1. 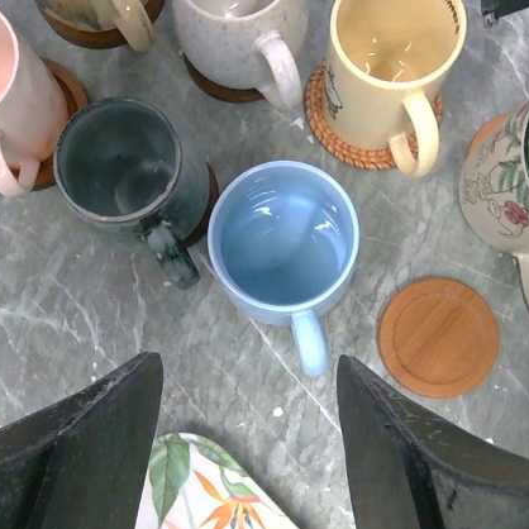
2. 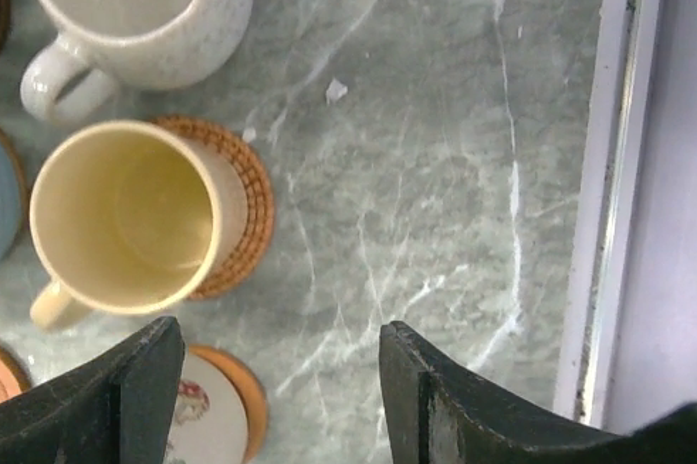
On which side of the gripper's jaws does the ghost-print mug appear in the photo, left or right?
left
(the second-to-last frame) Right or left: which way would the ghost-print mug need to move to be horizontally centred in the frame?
left
